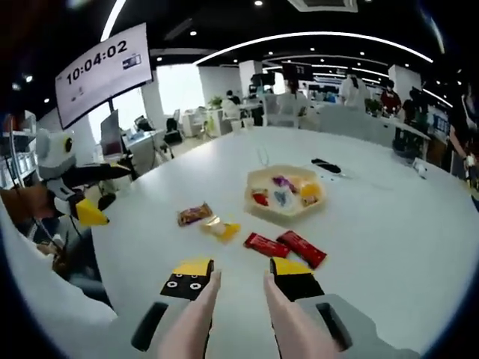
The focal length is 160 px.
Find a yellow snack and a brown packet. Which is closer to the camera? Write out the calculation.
Yellow snack: pixel (222, 229), depth ≈ 30.5 cm
Brown packet: pixel (194, 215), depth ≈ 35.0 cm
Compare the depths: 30.5 < 35.0
Closer: yellow snack
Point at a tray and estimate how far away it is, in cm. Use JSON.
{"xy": [287, 193], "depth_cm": 37.1}
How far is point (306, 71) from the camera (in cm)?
213.7
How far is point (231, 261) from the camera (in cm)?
25.5
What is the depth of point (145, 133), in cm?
228.0
